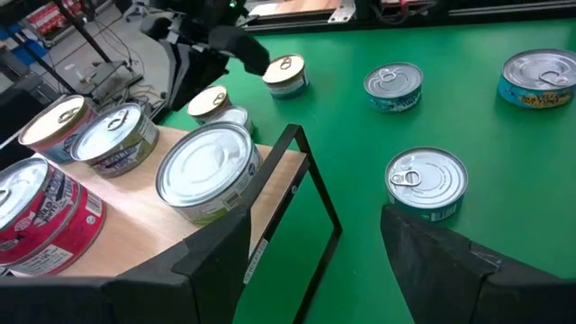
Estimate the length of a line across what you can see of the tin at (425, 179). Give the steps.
Real size ≈ 8.6 cm
Endpoints: (390, 162), (462, 198)
Size in pixels = √((462 − 390)² + (198 − 162)²) = 80 px
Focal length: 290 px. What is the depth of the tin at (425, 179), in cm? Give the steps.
Distance from the camera = focal length × real size ÷ size in pixels = 290 × 8.6 ÷ 80 = 31.2 cm
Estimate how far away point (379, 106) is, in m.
0.442
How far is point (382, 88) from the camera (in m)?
0.437
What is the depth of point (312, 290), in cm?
31.7
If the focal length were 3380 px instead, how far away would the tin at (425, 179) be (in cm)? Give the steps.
Distance from the camera = focal length × real size ÷ size in pixels = 3380 × 8.6 ÷ 80 = 363.4 cm
